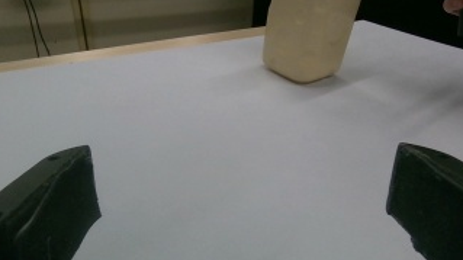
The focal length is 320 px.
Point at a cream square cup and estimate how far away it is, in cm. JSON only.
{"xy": [314, 9], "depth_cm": 32.7}
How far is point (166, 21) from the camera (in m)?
1.62
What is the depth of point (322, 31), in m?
0.34
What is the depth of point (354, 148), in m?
0.28
